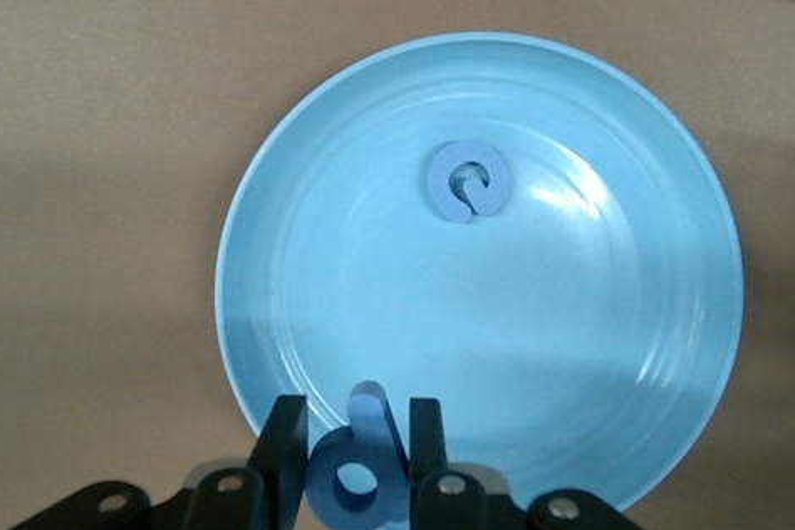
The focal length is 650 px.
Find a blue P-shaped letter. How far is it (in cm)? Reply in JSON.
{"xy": [368, 445], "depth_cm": 14.8}
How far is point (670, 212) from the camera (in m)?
0.253
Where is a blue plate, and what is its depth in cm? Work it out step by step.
Pixel: (569, 319)
Endpoints: (239, 188), (739, 330)
Size in pixels = √((739 − 239)² + (330 − 188)²) = 520 px
Actual size ≈ 19.6 cm
Distance = focal length × actual size / size in pixels = 650 × 19.6 / 520 = 24.5 cm
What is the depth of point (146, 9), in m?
0.263
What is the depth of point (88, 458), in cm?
27.6
